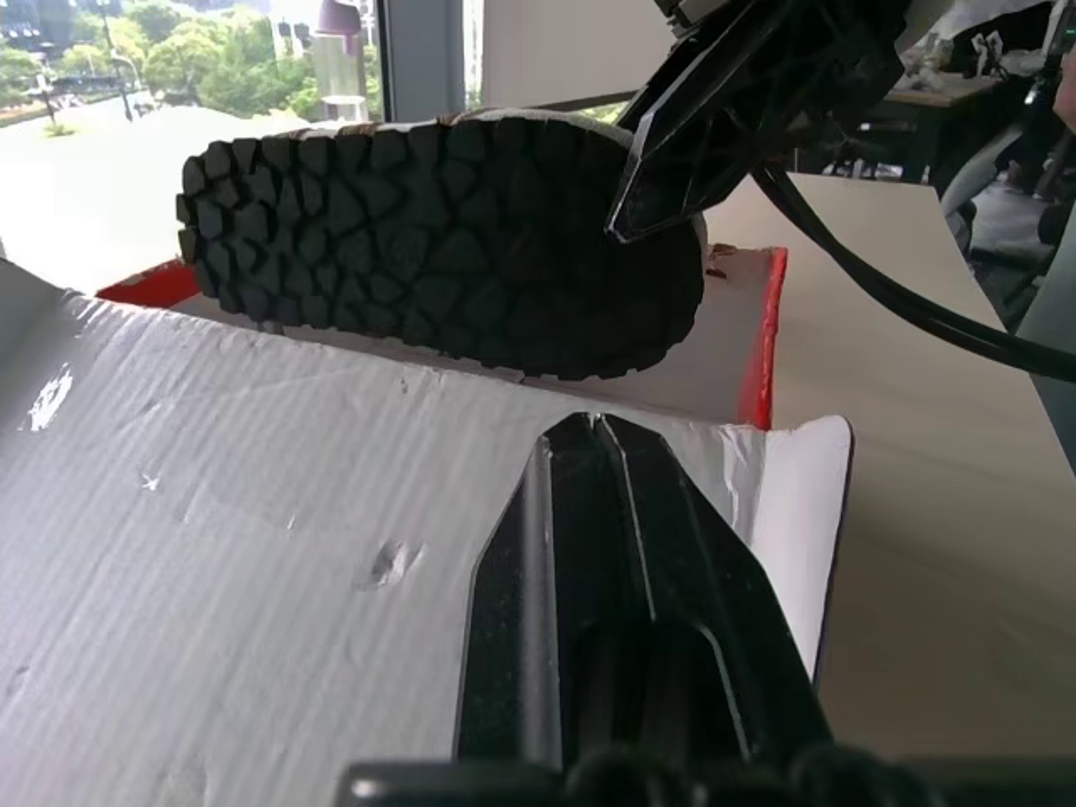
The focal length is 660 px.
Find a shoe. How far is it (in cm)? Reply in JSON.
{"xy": [449, 236], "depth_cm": 17.7}
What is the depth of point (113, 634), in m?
0.124
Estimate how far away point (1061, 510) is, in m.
0.248
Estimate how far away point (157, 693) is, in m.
0.118
